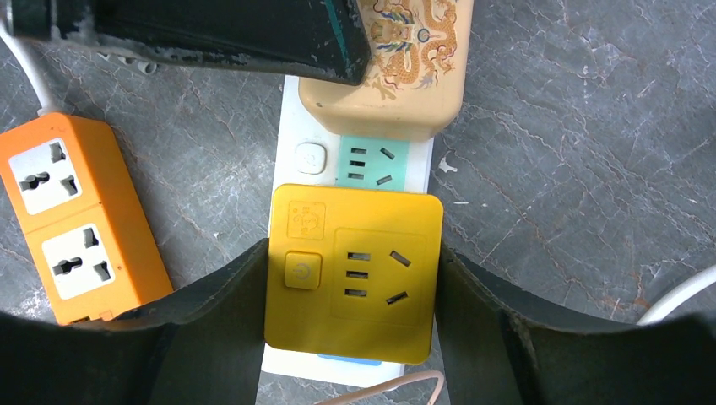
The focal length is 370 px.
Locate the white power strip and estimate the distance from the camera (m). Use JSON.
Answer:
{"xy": [289, 118], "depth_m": 0.183}

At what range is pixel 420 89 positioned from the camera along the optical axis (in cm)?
12.0

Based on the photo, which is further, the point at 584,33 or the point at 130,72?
the point at 130,72

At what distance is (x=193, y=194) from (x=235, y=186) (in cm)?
2.7

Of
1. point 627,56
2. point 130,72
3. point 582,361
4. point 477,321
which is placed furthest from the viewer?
point 130,72

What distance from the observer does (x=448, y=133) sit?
0.679 ft

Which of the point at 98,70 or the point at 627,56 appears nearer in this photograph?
the point at 627,56

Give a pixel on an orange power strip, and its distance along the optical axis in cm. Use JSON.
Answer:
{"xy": [76, 219], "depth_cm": 19.5}

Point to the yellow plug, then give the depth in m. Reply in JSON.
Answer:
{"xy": [363, 321], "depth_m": 0.123}

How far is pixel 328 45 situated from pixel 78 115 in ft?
0.677

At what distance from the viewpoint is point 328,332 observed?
4.89 inches

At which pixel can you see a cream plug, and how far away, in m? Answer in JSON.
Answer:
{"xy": [397, 93], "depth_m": 0.121}

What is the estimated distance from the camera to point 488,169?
0.676 ft

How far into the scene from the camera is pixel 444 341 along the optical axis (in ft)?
0.400

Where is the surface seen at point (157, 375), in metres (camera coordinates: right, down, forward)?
(-0.033, 0.028, 0.060)

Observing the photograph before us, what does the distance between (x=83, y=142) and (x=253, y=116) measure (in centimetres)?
9.2

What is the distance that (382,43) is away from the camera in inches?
4.73

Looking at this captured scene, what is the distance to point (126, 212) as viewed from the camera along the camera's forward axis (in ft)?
0.683

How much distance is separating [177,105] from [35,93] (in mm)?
94

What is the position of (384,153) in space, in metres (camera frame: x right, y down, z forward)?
(0.013, -0.023, 0.171)

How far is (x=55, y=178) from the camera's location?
0.195 metres
